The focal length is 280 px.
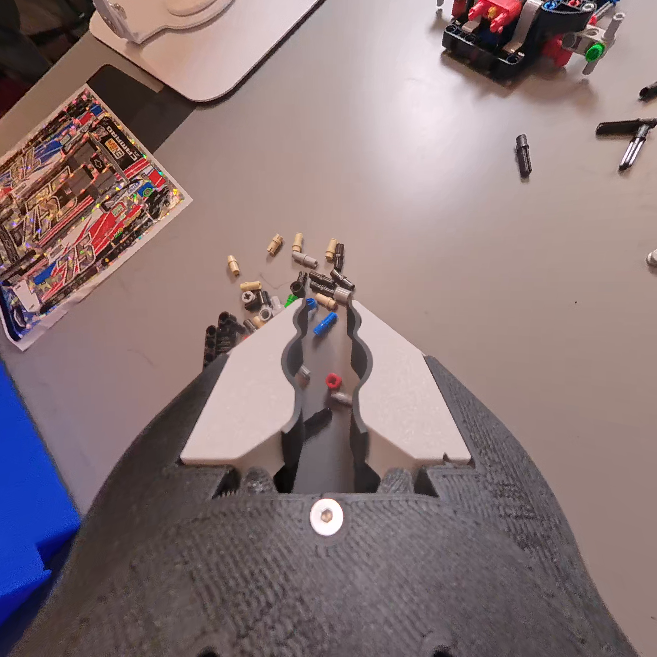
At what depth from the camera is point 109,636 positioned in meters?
0.038

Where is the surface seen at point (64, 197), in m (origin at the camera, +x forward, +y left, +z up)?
(0.229, 0.220, 0.109)

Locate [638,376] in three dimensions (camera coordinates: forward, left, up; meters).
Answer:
(0.122, -0.137, -0.021)

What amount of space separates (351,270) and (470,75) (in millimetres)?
152

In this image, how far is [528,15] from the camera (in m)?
0.152

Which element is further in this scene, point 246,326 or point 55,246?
point 55,246

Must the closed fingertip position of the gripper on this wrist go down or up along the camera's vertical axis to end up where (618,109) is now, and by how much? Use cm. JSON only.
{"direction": "up", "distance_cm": 10.7}

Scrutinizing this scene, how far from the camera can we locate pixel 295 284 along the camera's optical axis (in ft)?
0.526

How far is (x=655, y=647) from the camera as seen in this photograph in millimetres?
101

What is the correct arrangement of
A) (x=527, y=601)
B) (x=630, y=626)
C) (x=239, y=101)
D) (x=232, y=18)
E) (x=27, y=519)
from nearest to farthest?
(x=527, y=601)
(x=630, y=626)
(x=27, y=519)
(x=239, y=101)
(x=232, y=18)

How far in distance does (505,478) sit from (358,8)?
32.0cm

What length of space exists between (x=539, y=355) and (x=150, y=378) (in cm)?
21.6

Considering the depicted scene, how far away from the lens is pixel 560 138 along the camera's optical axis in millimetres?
155

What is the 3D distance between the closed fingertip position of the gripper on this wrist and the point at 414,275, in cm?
5.0

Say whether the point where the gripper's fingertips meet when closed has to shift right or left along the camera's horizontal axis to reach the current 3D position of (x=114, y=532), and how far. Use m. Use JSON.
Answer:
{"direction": "left", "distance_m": 0.040}

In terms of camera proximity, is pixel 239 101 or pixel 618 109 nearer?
pixel 618 109

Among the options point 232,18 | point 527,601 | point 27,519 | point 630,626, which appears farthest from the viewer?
point 232,18

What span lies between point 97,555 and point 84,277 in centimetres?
22.1

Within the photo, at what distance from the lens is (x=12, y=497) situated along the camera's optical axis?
0.140 m

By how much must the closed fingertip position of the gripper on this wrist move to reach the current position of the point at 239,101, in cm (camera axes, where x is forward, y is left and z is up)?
(6.3, 7.0, 16.3)

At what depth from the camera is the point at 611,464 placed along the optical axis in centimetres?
11.6

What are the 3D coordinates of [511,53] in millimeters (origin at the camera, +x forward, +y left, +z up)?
(163, -108, 163)

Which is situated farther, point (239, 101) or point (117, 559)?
point (239, 101)

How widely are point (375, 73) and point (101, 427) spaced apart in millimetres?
298

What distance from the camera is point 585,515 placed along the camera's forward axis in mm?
114

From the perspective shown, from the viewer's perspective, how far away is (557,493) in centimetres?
11.8
